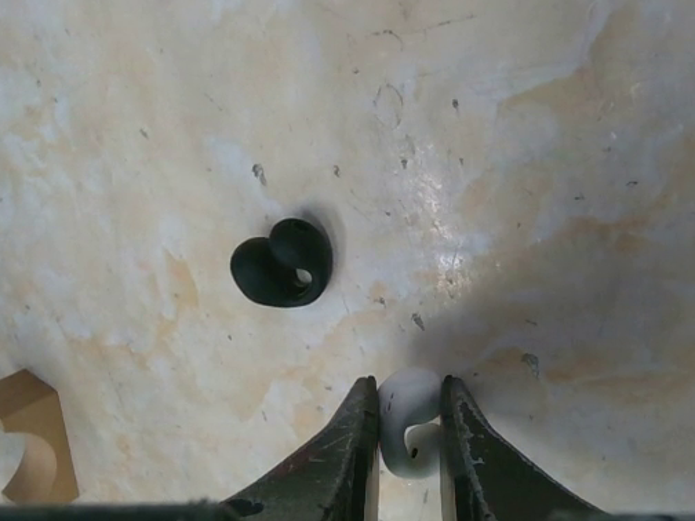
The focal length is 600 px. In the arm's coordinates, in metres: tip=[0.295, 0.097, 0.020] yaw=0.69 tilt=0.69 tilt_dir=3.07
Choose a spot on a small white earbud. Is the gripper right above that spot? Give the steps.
Small white earbud: at (403, 407)
Going straight down, the gripper lands at: (414, 389)
Error right in the image ≈ 0.003 m
Error up in the image ≈ 0.001 m
Image right, in the arm's axes = (cos(yaw), sin(yaw)) = (cos(0.69), sin(0.69)) = (0.771, 0.637)
Image up, in the arm's axes = (-sin(yaw), cos(yaw)) = (-0.637, 0.771)
Move = error right × image right + error up × image up = 0.003 × (0.771, 0.637) + 0.001 × (-0.637, 0.771) = (0.002, 0.003) m
Goal = tip + move = (0.295, 0.097) + (0.002, 0.003) = (0.297, 0.100) m
Distance to move = √(0.002² + 0.003²) = 0.004 m
Lined up (within 0.02 m)? 0.004 < 0.02, so yes
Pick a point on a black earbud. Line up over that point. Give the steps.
Black earbud: at (280, 263)
Going straight down, the gripper lands at: (414, 389)
Error right in the image ≈ -0.037 m
Error up in the image ≈ 0.027 m
Image right, in the arm's axes = (cos(yaw), sin(yaw)) = (cos(0.69), sin(0.69)) = (0.771, 0.637)
Image up, in the arm's axes = (-sin(yaw), cos(yaw)) = (-0.637, 0.771)
Move = error right × image right + error up × image up = -0.037 × (0.771, 0.637) + 0.027 × (-0.637, 0.771) = (-0.046, -0.003) m
Goal = tip + move = (0.295, 0.097) + (-0.046, -0.003) = (0.249, 0.094) m
Distance to move = √((-0.046)² + (-0.003)²) = 0.046 m
Lined up before moving (within 0.02 m)? 0.046 ≥ 0.02, so no
